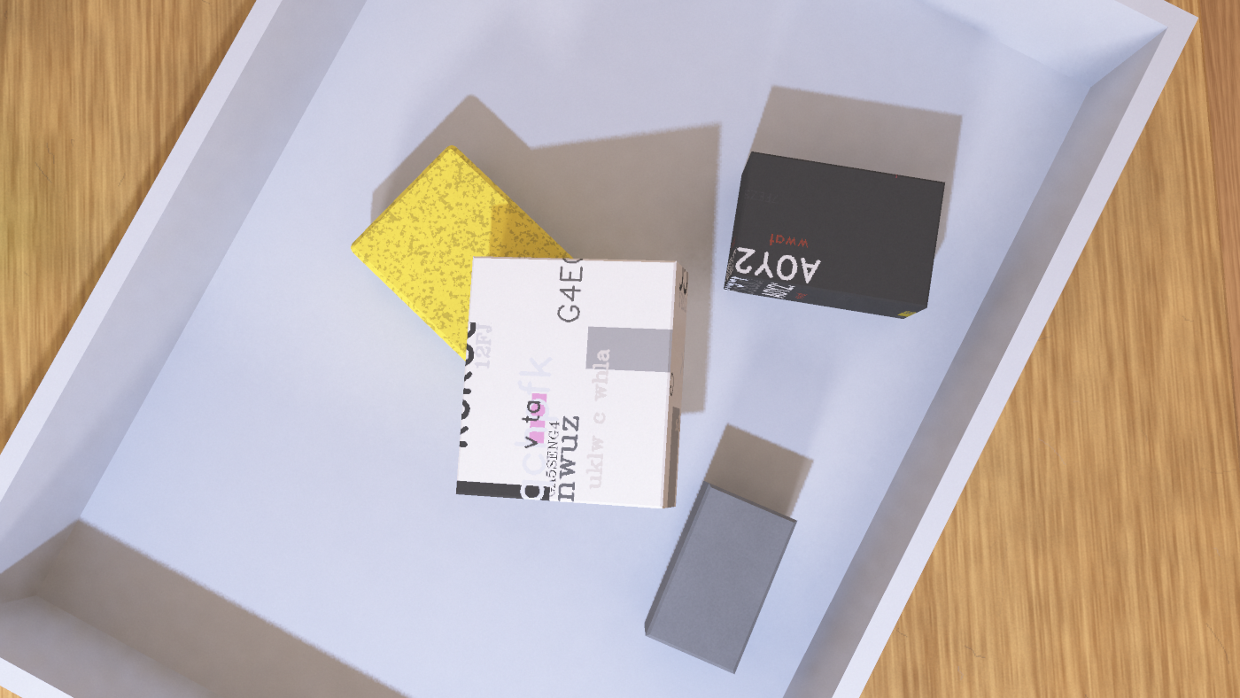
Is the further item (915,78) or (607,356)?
(915,78)

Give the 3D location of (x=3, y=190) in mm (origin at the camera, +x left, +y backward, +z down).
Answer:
(256, -501, -66)

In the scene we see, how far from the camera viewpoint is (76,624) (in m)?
0.477

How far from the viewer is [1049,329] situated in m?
0.494

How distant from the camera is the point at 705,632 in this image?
0.448m

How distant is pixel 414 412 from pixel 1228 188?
3.568ft

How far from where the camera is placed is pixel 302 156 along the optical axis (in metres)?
0.499

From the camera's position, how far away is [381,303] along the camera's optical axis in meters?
0.494

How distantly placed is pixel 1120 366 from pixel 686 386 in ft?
0.583

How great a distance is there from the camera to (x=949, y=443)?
43.0cm

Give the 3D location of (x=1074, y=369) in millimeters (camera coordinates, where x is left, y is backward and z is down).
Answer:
(-186, -493, 9)

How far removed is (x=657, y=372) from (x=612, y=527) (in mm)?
97

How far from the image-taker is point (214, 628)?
48.3 cm

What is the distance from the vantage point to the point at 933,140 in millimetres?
498

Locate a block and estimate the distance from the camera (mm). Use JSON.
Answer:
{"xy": [718, 577], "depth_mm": 450}

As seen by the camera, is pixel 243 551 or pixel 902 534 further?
pixel 243 551

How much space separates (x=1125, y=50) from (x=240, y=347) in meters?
0.366

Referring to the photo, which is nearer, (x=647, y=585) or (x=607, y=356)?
(x=607, y=356)
